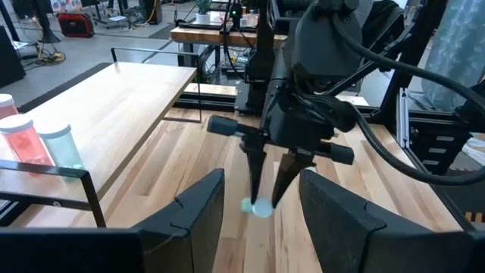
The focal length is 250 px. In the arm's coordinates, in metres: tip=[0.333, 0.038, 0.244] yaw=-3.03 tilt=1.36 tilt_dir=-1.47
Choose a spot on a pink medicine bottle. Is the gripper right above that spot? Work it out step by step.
Pink medicine bottle: pixel (17, 130)
Where the gripper would land: below the picture
Error right in the picture ~ -0.224 m
Error up in the picture ~ 0.117 m
Picture right, in the arm's axes = (cos(yaw), sin(yaw)) = (cos(-3.03), sin(-3.03)) = (-0.994, -0.111)
Picture up, in the arm's axes = (-sin(yaw), cos(yaw)) = (0.111, -0.994)
Move = error right * picture right + error up * picture up = -0.224 * (-0.994, -0.111) + 0.117 * (0.111, -0.994) = (0.236, -0.091) m
New position = tip + move = (0.333, 0.038) + (0.236, -0.091) = (0.569, -0.053) m
Distance to move = sqrt(0.236**2 + (-0.091)**2) = 0.253 m
Lined up (within 0.02 m)? 0.253 >= 0.02, so no
